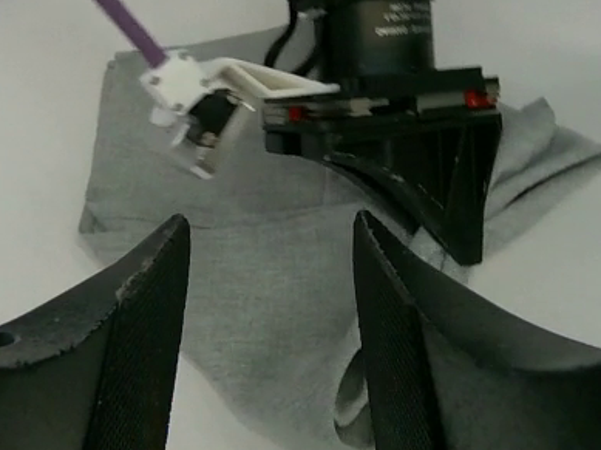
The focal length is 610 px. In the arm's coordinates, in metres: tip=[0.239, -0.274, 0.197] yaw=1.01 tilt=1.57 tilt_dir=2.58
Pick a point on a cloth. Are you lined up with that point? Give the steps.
Cloth: pixel (272, 334)
Spot straight below the gripper: (363, 429)
Gap right in the picture ≈ -0.044 m
Gap up in the picture ≈ 0.051 m
Picture right, in the arm's axes = (cos(yaw), sin(yaw)) = (cos(1.01), sin(1.01)) = (0.532, 0.847)
Picture up, in the arm's axes = (-sin(yaw), cos(yaw)) = (-0.847, 0.532)
Move = gap right * picture right + gap up * picture up = -0.044 * (0.532, 0.847) + 0.051 * (-0.847, 0.532) = (-0.067, -0.010) m
Target = tip + move = (0.239, -0.274) + (-0.067, -0.010) = (0.172, -0.284) m
Length of the move = sqrt((-0.067)^2 + (-0.010)^2) = 0.068 m
Lined up (within 0.02 m)? 0.068 >= 0.02, so no
